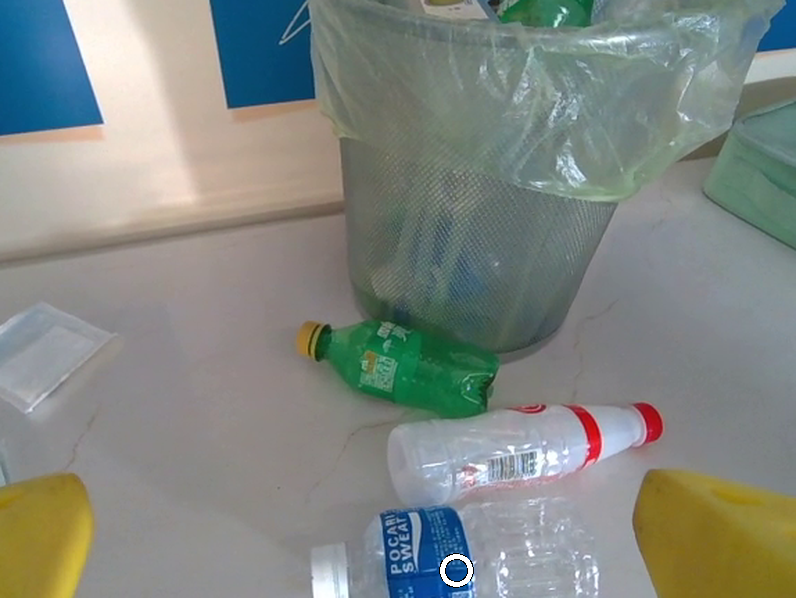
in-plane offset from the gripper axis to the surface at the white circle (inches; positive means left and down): (-2.1, 7.3)
